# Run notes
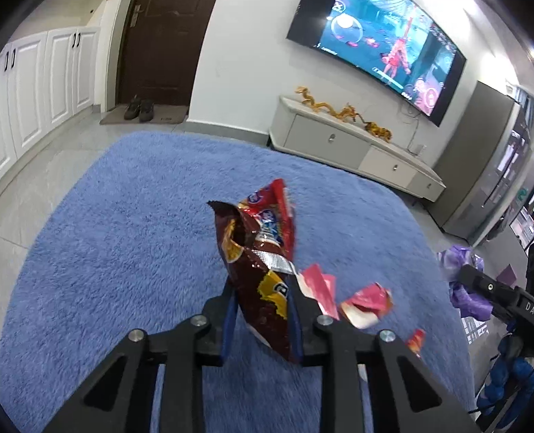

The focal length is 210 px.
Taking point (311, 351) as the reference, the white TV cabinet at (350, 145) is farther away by 1.21 meters.
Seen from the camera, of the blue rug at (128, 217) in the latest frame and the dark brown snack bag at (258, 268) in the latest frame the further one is the blue rug.
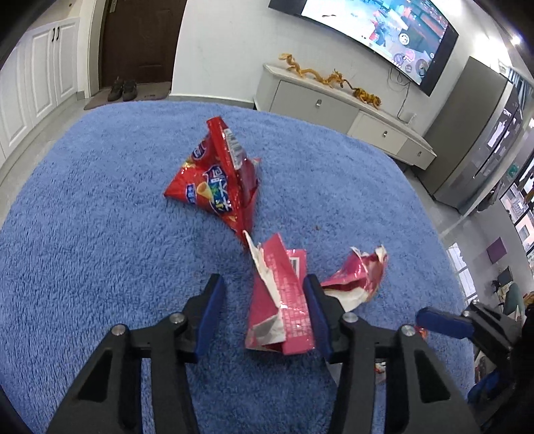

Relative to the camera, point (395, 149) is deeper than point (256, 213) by 1.24 meters.
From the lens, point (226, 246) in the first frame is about 0.11 meters away.
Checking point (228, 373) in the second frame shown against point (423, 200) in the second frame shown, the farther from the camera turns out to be point (423, 200) in the second frame shown.
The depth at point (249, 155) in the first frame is 0.33 meters.
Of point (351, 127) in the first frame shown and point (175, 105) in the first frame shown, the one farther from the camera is point (175, 105) in the first frame shown.
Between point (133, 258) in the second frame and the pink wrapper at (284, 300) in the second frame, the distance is 0.10 meters.
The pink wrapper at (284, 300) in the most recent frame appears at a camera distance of 0.10 meters.
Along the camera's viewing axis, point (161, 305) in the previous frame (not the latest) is 0.13 meters out.
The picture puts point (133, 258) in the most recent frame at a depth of 0.12 meters.
